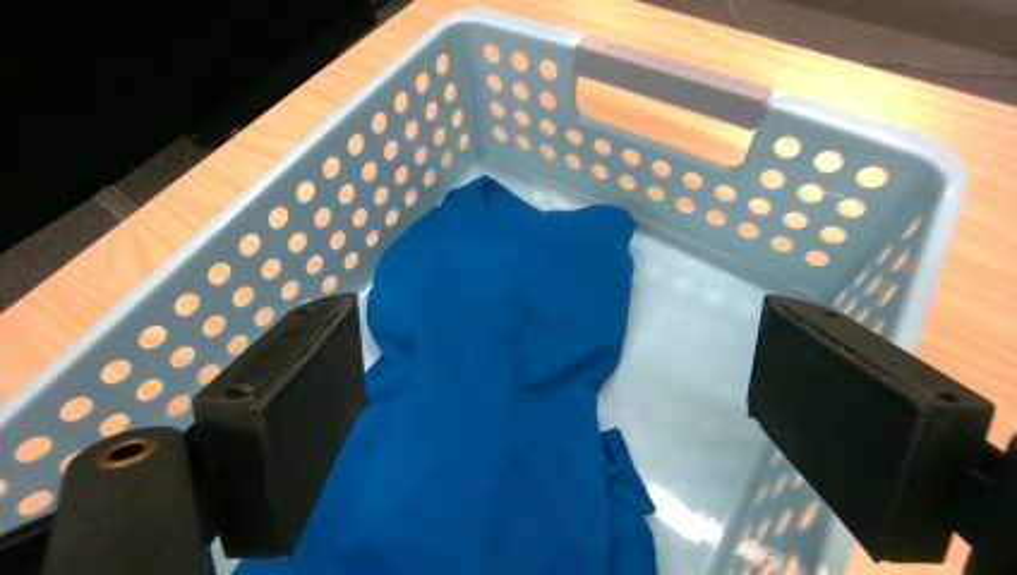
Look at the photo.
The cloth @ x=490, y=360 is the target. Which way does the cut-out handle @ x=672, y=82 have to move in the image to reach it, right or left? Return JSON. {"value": "left"}
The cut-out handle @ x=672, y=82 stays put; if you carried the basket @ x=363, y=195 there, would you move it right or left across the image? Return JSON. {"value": "right"}
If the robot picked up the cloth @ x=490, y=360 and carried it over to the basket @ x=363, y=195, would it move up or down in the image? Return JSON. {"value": "up"}
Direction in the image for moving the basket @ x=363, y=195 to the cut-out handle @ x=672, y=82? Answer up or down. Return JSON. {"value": "up"}
